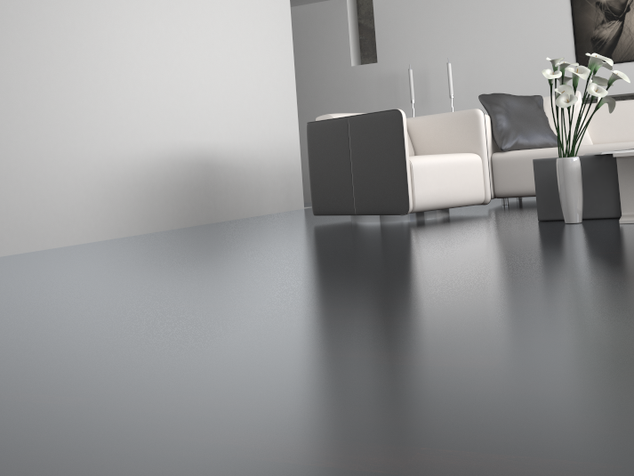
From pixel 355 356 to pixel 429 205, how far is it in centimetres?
326

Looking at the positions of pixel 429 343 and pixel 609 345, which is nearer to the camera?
pixel 609 345

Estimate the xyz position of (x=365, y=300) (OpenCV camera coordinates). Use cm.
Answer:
(12, 15, 197)

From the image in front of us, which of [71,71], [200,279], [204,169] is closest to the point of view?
[200,279]

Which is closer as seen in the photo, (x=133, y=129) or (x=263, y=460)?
(x=263, y=460)

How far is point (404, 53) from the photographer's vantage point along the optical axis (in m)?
8.25

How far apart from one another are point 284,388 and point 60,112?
149 inches

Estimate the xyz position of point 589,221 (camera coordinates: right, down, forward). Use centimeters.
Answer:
(131, -8, 378)

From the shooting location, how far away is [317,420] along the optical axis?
1062 millimetres

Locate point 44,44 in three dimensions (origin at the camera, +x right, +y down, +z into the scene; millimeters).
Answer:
(-1591, -1122, 4456)

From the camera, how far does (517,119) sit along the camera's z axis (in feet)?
18.5

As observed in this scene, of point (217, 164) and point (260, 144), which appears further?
point (260, 144)

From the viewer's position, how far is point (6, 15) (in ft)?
13.8

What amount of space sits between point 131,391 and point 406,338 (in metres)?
0.52

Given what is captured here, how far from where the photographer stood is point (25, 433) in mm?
1099

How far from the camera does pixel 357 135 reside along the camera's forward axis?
15.5 feet

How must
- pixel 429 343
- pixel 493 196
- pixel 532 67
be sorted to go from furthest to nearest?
1. pixel 532 67
2. pixel 493 196
3. pixel 429 343

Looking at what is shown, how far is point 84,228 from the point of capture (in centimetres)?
477

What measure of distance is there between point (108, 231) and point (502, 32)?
4734 millimetres

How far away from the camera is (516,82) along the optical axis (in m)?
7.78

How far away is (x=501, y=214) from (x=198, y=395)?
367cm

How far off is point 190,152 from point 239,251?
94.9 inches

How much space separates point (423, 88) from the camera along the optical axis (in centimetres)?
820
